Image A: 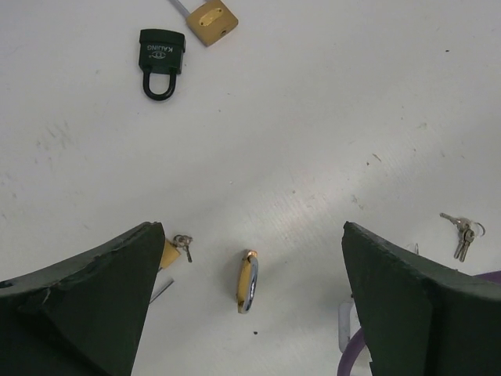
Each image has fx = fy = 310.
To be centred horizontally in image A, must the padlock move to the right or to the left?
right
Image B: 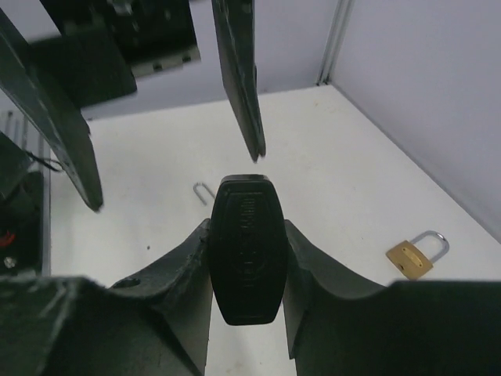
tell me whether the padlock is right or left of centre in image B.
right
